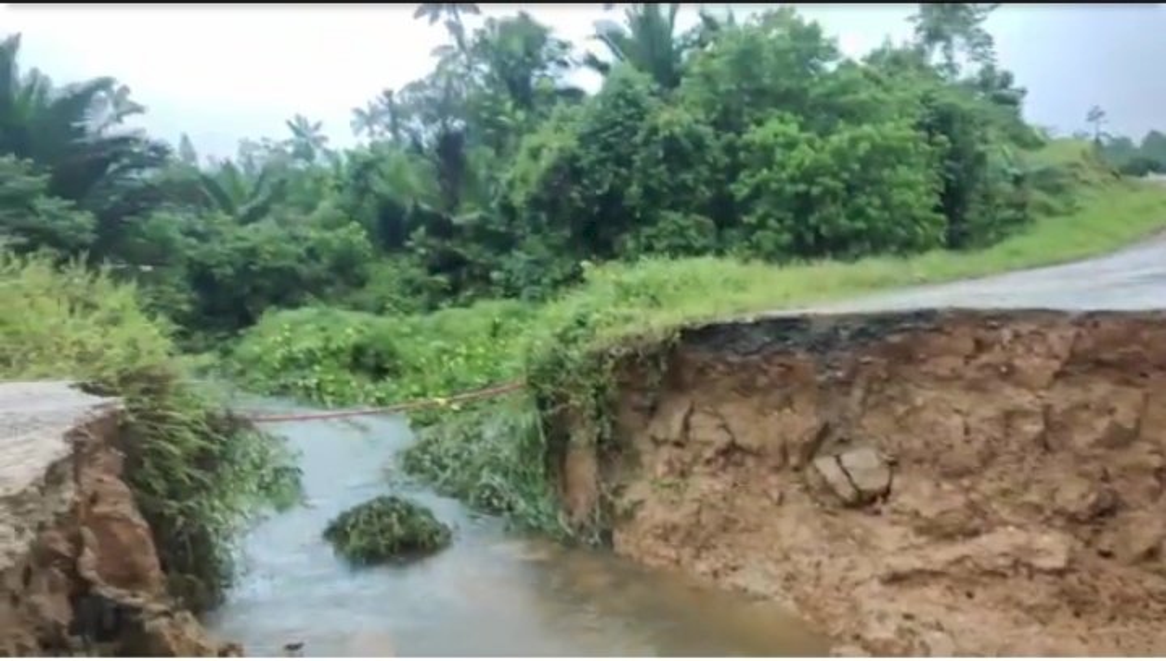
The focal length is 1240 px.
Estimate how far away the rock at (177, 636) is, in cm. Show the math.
Endpoints: (122, 638), (216, 638)
Physical size ≈ 33.8 cm
Size in pixels = 216 - 122 = 94 px
Distance = focal length * physical size / size in pixels = 1240 * 33.8 / 94 = 445.9 cm
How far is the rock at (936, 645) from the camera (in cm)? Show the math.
Endpoints: (921, 643), (955, 643)
Physical size ≈ 16.6 cm
Size in pixels = 955 - 921 = 34 px
Distance = focal length * physical size / size in pixels = 1240 * 16.6 / 34 = 605.4 cm
